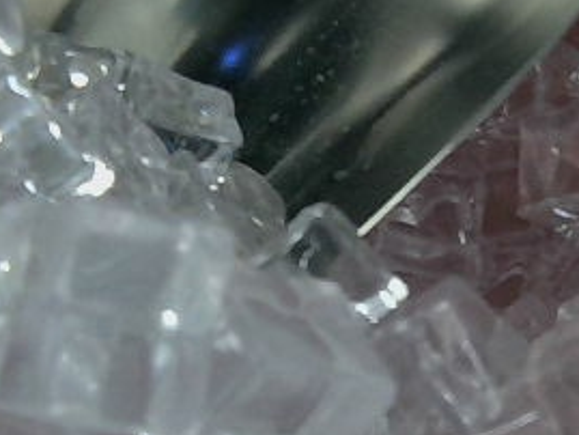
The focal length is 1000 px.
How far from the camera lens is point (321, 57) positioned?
19.7 cm

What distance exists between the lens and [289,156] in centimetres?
19.4

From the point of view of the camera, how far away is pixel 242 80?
196 millimetres

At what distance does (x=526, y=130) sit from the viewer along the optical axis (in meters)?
0.20
